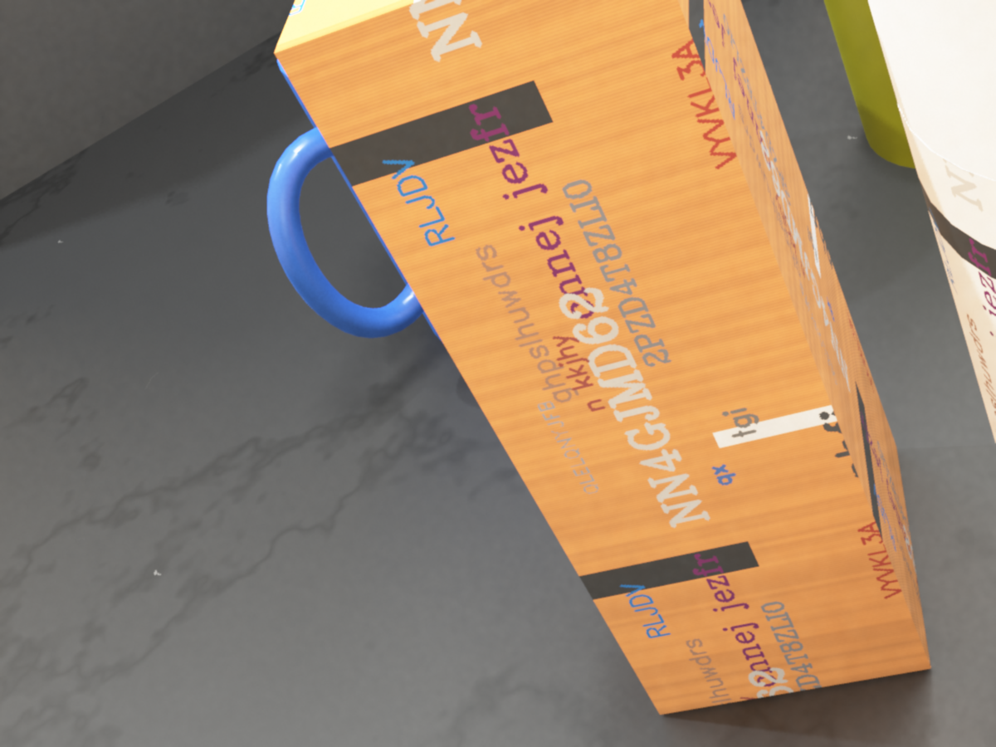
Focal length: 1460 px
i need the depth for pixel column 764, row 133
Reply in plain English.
Close to 29.3 cm.
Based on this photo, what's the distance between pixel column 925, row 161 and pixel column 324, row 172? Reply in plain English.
45.1 cm
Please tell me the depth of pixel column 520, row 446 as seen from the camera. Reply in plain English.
Around 30.3 cm.
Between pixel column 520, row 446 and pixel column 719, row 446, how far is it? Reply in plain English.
Looks like 4.1 cm.
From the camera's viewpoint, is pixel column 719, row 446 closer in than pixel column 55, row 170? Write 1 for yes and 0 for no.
1
